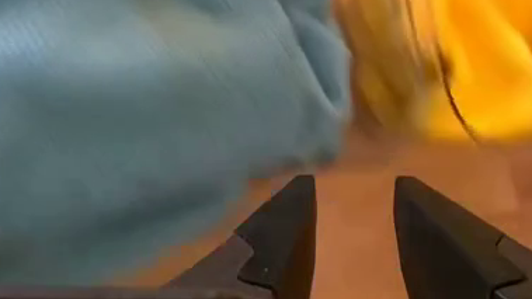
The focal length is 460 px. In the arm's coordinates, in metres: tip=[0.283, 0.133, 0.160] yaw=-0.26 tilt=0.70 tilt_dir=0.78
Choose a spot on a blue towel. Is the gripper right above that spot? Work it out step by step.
Blue towel: at (108, 54)
Going straight down, the gripper lands at: (222, 218)
Offset right in the picture ≈ -0.062 m
Offset up in the picture ≈ 0.050 m
Picture right, in the arm's axes = (cos(yaw), sin(yaw)) = (cos(-0.26), sin(-0.26)) = (0.966, -0.257)
Picture up, in the arm's axes = (-sin(yaw), cos(yaw)) = (0.257, 0.966)
Move = offset right × picture right + offset up × picture up = -0.062 × (0.966, -0.257) + 0.050 × (0.257, 0.966) = (-0.047, 0.064) m
Target = tip + move = (0.283, 0.133) + (-0.047, 0.064) = (0.236, 0.197) m
Distance to move = √((-0.047)² + 0.064²) = 0.079 m
Lined up (within 0.02 m)? 0.079 ≥ 0.02, so no
